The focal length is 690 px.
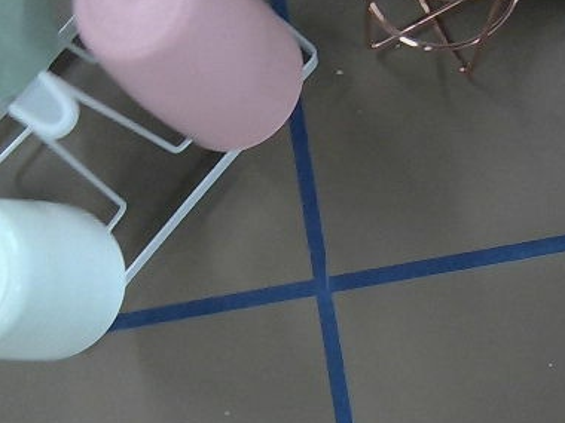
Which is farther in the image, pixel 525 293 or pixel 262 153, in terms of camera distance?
pixel 262 153

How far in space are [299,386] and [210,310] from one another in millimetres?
70

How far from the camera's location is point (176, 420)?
16.12 inches

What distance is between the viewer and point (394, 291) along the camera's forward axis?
40.6cm

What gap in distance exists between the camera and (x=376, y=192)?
0.416 m

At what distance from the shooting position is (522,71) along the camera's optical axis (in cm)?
41.7

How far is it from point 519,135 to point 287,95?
0.501 ft

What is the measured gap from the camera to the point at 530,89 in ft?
1.359

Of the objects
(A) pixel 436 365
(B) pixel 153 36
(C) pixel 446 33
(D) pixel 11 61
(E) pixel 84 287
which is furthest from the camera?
(C) pixel 446 33

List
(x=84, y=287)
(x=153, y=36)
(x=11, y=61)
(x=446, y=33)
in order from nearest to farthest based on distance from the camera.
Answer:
(x=153, y=36) → (x=84, y=287) → (x=11, y=61) → (x=446, y=33)

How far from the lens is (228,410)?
0.407m

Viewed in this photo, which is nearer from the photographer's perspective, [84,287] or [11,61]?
[84,287]

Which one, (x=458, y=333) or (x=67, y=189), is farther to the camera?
(x=67, y=189)

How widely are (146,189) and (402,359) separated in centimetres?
18.5

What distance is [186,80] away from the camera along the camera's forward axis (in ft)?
0.976

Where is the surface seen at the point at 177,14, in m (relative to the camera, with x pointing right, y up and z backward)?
(-0.039, 0.075, -0.276)

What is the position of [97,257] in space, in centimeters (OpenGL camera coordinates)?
(-8.3, -2.1, -32.1)

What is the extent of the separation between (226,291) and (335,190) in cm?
8.9

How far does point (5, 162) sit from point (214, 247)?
139mm

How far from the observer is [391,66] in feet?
1.400

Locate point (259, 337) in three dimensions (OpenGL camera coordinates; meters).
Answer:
(-0.014, -0.075, -0.411)

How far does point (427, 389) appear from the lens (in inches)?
15.54

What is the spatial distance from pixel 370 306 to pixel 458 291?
0.053m
